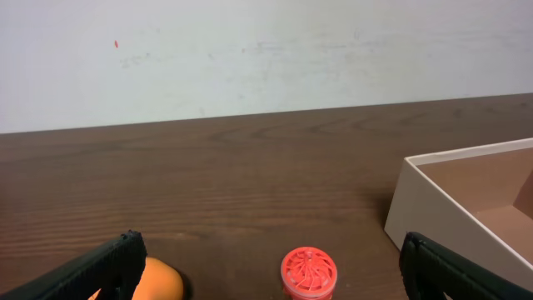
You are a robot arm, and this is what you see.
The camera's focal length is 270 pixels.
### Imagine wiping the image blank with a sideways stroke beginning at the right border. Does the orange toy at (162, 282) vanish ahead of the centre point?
no

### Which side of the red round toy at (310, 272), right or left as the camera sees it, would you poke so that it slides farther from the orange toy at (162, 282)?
left

